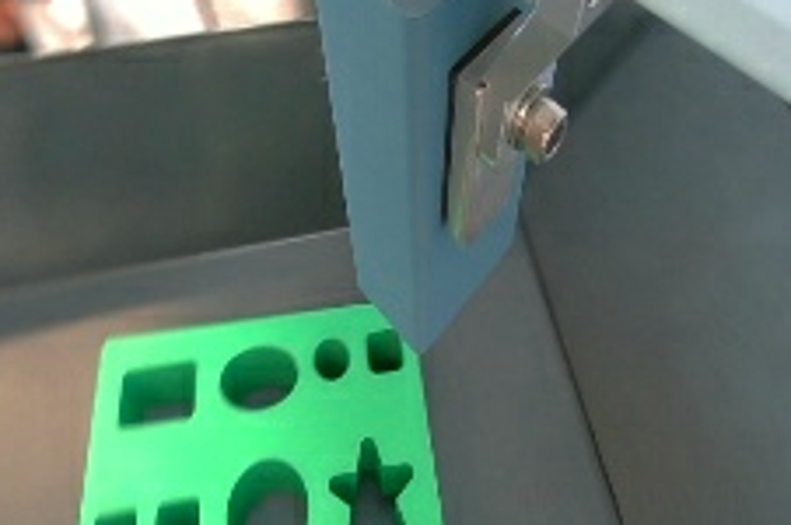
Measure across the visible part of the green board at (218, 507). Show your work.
Actual size ≈ 23.0 cm
Opposite edges: (82, 507), (439, 507)
Size in the image = 439 − 82 = 357 px
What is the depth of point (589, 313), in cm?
45.5
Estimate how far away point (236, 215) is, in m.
0.486
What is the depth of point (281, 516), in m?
0.395
